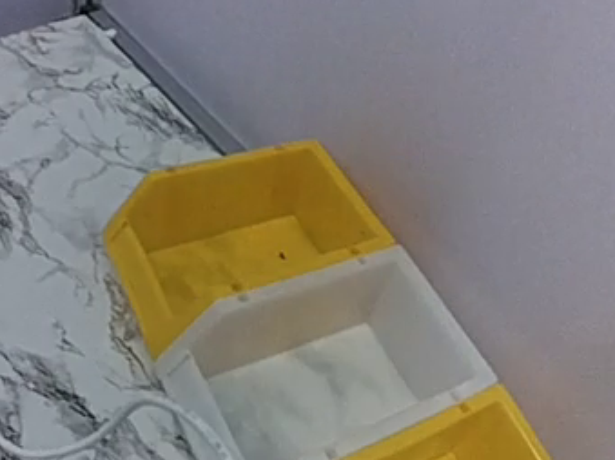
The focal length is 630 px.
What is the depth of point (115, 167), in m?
0.556
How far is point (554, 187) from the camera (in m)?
0.339
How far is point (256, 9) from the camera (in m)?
0.504
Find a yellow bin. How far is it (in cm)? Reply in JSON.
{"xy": [211, 230], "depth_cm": 50.6}
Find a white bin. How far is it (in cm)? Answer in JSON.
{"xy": [312, 366], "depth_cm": 44.9}
